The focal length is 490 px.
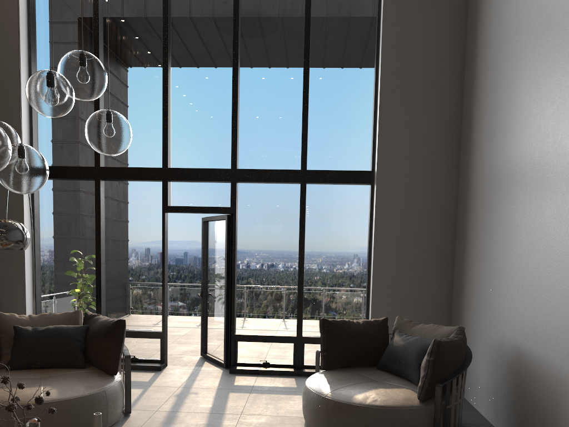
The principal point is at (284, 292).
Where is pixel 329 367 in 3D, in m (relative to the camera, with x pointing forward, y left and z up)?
(4.67, -0.43, -0.72)

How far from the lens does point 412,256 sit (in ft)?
18.9

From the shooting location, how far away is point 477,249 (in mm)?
4981

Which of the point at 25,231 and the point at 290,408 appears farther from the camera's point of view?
the point at 290,408

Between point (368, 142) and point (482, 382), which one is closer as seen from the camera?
point (482, 382)

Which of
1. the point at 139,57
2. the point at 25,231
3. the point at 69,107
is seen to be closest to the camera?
the point at 69,107

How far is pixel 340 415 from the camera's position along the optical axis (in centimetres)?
381

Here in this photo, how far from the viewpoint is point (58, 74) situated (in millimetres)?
1985

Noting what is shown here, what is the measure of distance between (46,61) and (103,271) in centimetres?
269

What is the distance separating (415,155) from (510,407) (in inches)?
120

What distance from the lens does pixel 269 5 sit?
19.3 feet

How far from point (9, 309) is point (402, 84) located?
5.49 meters

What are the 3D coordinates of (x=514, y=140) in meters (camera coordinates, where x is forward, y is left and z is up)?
(4.13, -1.95, 1.29)

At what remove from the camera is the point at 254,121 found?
600 cm

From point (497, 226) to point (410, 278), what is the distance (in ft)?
4.88

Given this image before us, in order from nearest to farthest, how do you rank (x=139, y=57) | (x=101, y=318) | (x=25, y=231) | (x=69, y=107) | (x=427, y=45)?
(x=69, y=107), (x=25, y=231), (x=101, y=318), (x=427, y=45), (x=139, y=57)

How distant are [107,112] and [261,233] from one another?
3667 mm

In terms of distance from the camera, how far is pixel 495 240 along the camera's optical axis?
14.7ft

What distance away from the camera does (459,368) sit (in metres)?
3.92

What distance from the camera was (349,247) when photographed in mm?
6066

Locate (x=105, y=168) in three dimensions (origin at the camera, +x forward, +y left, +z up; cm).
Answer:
(605, 223, 154)

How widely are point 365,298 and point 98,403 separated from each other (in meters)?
3.43

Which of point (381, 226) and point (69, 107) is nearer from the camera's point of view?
point (69, 107)
